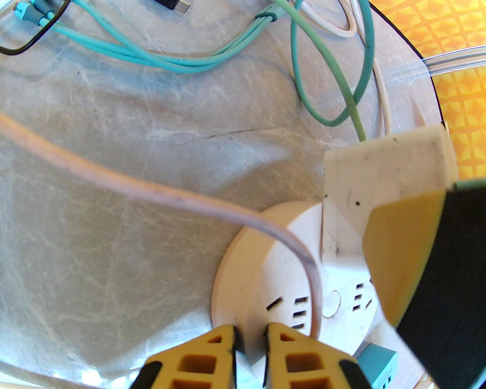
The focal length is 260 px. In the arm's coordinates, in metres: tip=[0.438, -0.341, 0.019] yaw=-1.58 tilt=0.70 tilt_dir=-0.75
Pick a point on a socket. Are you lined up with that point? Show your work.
Socket: at (280, 273)
Going straight down, the gripper lands at: (223, 316)
Offset right in the picture: about 0.016 m
Offset up in the picture: about 0.019 m
Picture right, in the arm's axes = (cos(yaw), sin(yaw)) = (cos(-1.58), sin(-1.58)) = (-0.009, -1.000)
Picture up, in the arm's axes = (-sin(yaw), cos(yaw)) = (1.000, -0.009)
Move = offset right * picture right + offset up * picture up = 0.016 * (-0.009, -1.000) + 0.019 * (1.000, -0.009) = (0.019, -0.016) m
Target = tip + move = (0.438, -0.341) + (0.019, -0.016) = (0.457, -0.357) m
Length of the move = sqrt(0.019^2 + (-0.016)^2) = 0.025 m
Lined up (within 0.02 m)? 0.025 >= 0.02, so no
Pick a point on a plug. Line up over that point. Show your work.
Plug: at (380, 174)
Going straight down, the gripper lands at: (223, 316)
Offset right in the picture: about 0.035 m
Offset up in the picture: about 0.055 m
Picture right, in the arm's axes = (cos(yaw), sin(yaw)) = (cos(-1.58), sin(-1.58)) = (-0.009, -1.000)
Picture up, in the arm's axes = (-sin(yaw), cos(yaw)) = (1.000, -0.009)
Move = offset right * picture right + offset up * picture up = 0.035 * (-0.009, -1.000) + 0.055 * (1.000, -0.009) = (0.055, -0.035) m
Target = tip + move = (0.438, -0.341) + (0.055, -0.035) = (0.493, -0.376) m
Length of the move = sqrt(0.055^2 + (-0.035)^2) = 0.065 m
Already lined up (within 0.02 m)? 0.065 >= 0.02, so no
